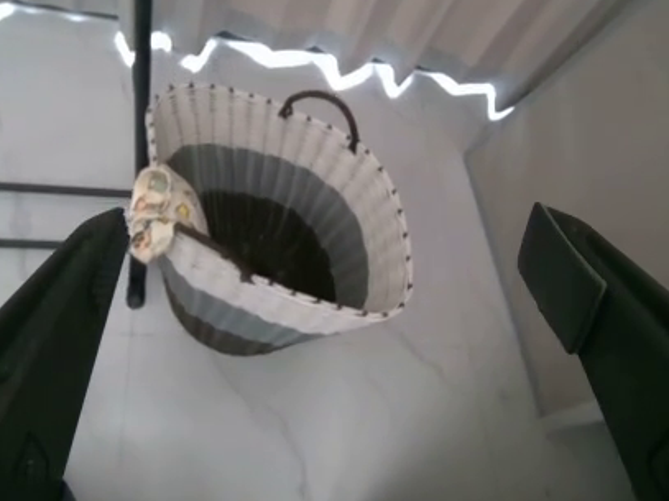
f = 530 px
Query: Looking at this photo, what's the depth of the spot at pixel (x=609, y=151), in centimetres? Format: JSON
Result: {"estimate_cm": 124.2}
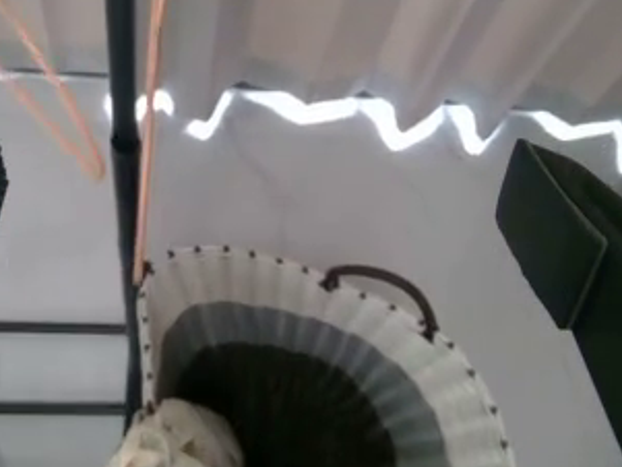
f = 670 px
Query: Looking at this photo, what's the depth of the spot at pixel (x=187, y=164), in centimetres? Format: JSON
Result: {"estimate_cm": 139.4}
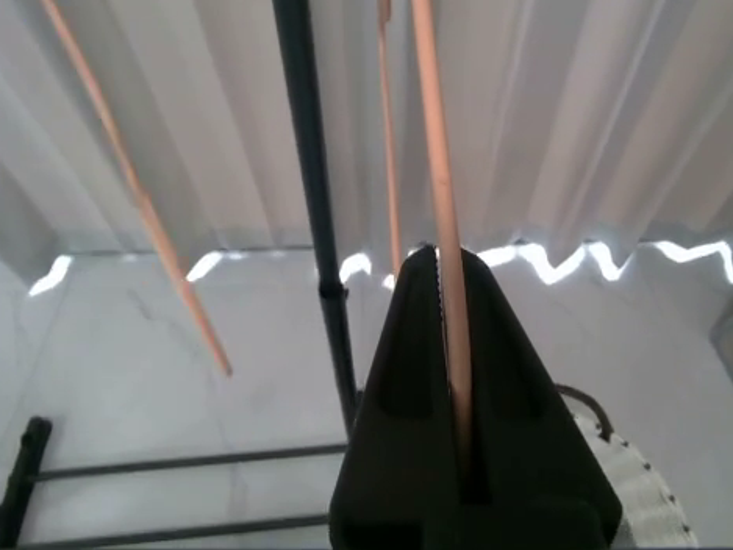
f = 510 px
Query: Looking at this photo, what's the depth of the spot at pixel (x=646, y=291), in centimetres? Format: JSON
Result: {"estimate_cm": 135.1}
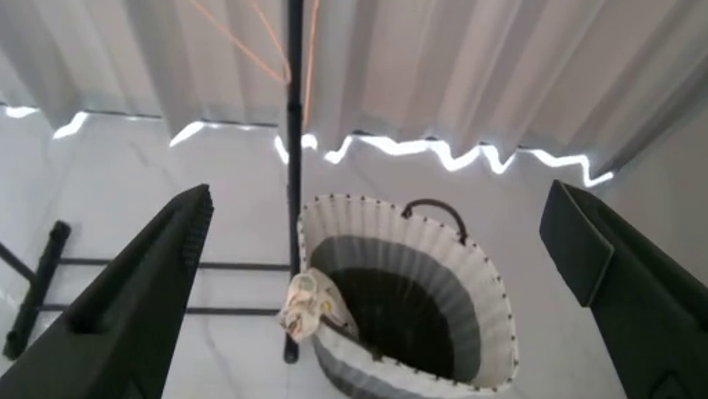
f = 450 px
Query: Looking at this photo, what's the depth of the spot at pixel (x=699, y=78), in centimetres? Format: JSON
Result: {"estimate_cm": 137.9}
